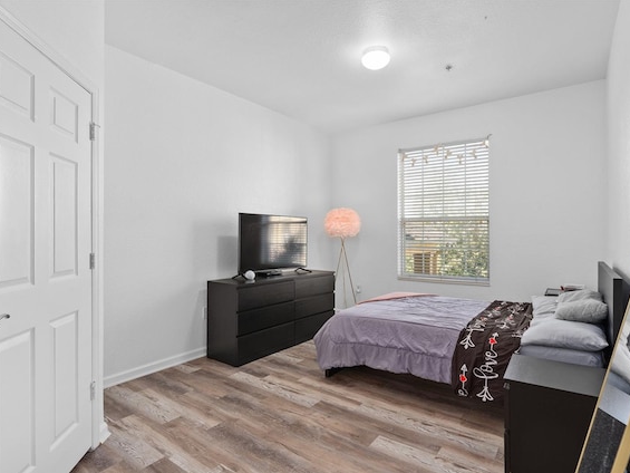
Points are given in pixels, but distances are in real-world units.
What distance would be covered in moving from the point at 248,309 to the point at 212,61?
7.72 ft

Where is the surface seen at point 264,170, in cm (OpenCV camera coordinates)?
(-62, -83, 472)

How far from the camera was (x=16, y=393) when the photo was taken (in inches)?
63.2

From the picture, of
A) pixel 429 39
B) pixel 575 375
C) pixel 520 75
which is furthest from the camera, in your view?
pixel 520 75

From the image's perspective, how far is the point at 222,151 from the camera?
4185 mm

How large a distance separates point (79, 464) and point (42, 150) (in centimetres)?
167

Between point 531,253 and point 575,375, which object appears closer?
point 575,375

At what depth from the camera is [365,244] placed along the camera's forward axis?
5.51 metres

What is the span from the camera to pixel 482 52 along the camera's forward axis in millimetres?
3241

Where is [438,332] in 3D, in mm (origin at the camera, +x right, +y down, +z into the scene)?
(923, 718, 2784)

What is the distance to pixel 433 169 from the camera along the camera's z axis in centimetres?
495

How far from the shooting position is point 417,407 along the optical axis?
272 centimetres

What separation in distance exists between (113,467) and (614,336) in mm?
2807

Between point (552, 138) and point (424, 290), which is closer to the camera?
point (552, 138)

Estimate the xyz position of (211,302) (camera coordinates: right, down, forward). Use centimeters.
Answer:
(-106, 68, 391)

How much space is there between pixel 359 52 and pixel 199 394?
3.13 meters

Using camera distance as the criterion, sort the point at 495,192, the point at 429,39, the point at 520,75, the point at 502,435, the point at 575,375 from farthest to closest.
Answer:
the point at 495,192 → the point at 520,75 → the point at 429,39 → the point at 502,435 → the point at 575,375

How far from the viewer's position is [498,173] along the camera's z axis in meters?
4.42

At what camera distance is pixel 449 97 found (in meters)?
4.28

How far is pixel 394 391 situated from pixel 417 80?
2981mm

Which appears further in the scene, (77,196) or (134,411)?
(134,411)

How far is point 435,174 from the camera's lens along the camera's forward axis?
194 inches

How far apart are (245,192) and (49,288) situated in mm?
2752
